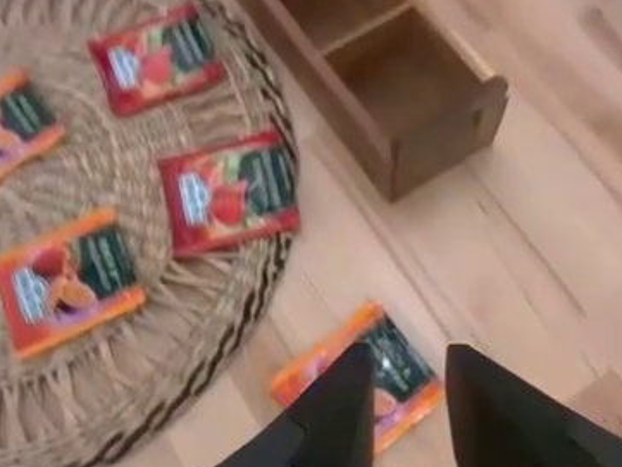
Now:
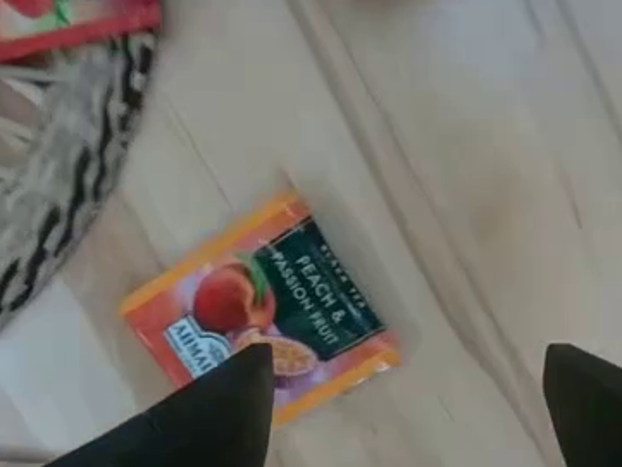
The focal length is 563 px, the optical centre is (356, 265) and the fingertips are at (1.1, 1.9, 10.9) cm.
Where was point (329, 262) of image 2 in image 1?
[399, 340]
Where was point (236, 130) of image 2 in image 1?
[337, 276]
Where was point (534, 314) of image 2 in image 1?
[518, 357]
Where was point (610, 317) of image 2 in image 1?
[564, 357]
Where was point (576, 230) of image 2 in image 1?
[532, 310]
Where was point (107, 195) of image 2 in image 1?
[262, 317]
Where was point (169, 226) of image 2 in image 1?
[298, 333]
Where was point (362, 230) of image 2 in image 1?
[413, 323]
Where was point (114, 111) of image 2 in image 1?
[270, 270]
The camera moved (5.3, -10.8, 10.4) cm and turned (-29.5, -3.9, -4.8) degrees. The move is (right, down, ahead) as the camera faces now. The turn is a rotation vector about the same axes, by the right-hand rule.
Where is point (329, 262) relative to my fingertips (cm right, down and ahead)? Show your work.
Match in image 1: (399, 340)
Lens distortion: small
Corrected for the turn = (399, 340) rotated by (29.5, 3.9, 4.8) degrees = (449, 44)
Disparity in y = 44 - 262 = -218 px
Pixels from centre = 44 - 265 = -221 px
Depth = (focal length · move down - pixels from centre · move ahead) / disparity = (563 · (-10.8) - (-221) · 10.4) / (-218) = (-6080.4 - (-2298.4)) / (-218) = -3782 / (-218) = 17.3 cm
Right of the camera = (x - centre x) · depth / focal length = (329 - 356) · 17.3 / 563 = -0.8 cm
Down from the camera = (y - centre y) · depth / focal length = (262 - 265) · 17.3 / 563 = -0.1 cm
From the fingertips = (right, down, depth) - fingertips = (-0.8, -0.1, 17.3) - (1.1, 1.9, 10.9) = (-1.9, -2.0, 6.4) cm
Would the fingertips close on that exact spot? no
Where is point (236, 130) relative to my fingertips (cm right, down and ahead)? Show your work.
Match in image 1: (337, 276)
Lens distortion: small
Corrected for the turn = (337, 276) rotated by (29.5, 3.9, 4.8) degrees = (389, -39)
Disparity in y = -39 - 130 = -169 px
Pixels from centre = -39 - 265 = -304 px
Depth = (focal length · move down - pixels from centre · move ahead) / disparity = (563 · (-10.8) - (-304) · 10.4) / (-169) = (-6080.4 - (-3161.6)) / (-169) = -2918.8 / (-169) = 17.3 cm
Right of the camera = (x - centre x) · depth / focal length = (236 - 356) · 17.3 / 563 = -3.7 cm
Down from the camera = (y - centre y) · depth / focal length = (130 - 265) · 17.3 / 563 = -4.1 cm
From the fingertips = (right, down, depth) - fingertips = (-3.7, -4.1, 17.3) - (1.1, 1.9, 10.9) = (-4.8, -6.0, 6.4) cm
Would the fingertips close on that exact spot? no
